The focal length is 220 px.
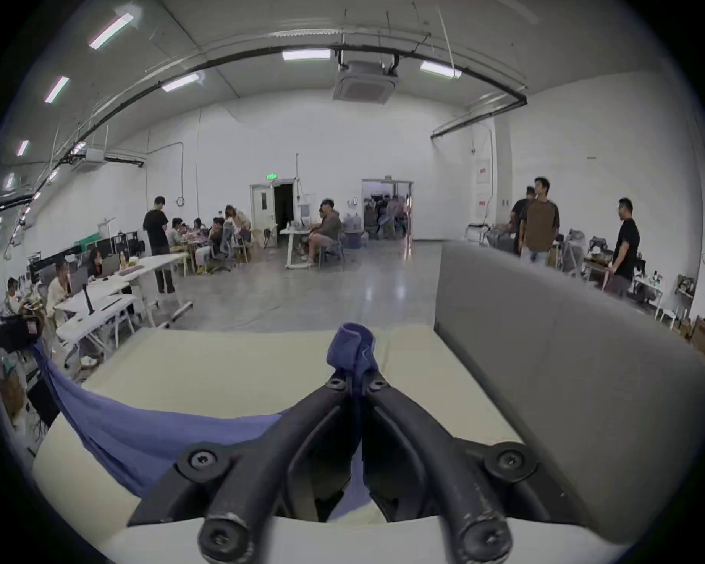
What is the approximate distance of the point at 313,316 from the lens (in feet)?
7.859

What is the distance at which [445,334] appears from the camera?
1031 millimetres

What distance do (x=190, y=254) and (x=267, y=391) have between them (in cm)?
463.6

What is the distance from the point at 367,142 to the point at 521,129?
16.983 feet

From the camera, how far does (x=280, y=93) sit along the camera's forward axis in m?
4.967

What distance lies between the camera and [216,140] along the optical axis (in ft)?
16.954

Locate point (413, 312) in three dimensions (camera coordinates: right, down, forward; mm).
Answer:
(720, 359, 2490)

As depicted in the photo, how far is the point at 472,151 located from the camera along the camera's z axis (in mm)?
6197

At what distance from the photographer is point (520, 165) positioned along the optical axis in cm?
491.9

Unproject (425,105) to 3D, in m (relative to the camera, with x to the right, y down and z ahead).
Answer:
(2.478, -6.023, 5.544)

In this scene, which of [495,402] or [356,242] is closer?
[495,402]

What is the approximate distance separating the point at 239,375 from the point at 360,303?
2.027 metres

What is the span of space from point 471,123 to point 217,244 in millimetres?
6802

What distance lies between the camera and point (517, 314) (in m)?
0.549

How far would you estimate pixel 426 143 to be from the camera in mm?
6063

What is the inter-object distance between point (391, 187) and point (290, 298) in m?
5.403

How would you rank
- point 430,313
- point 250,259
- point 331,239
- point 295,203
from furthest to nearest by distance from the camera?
1. point 295,203
2. point 250,259
3. point 331,239
4. point 430,313

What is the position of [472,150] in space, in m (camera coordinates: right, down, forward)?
(4.383, -4.804, 6.209)

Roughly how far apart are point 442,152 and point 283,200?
18.372 ft

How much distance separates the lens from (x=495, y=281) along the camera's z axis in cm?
66.0

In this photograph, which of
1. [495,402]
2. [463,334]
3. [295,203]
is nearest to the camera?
[495,402]

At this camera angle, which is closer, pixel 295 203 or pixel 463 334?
pixel 463 334
